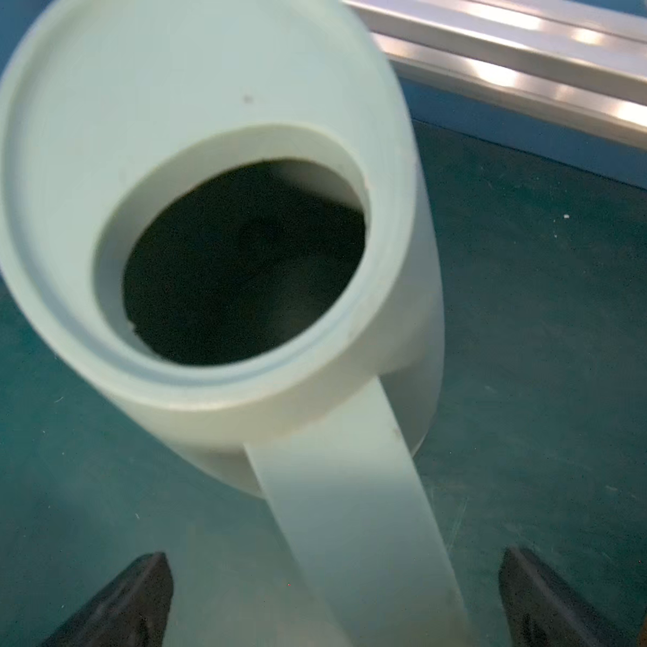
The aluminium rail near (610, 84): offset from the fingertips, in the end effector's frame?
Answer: 13.5 centimeters to the right; 11.3 centimeters up; 15.0 centimeters forward
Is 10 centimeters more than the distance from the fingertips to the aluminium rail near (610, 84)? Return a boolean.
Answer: false
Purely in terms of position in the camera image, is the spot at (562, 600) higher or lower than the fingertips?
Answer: lower
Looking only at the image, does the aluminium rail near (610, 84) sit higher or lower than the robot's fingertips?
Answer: higher
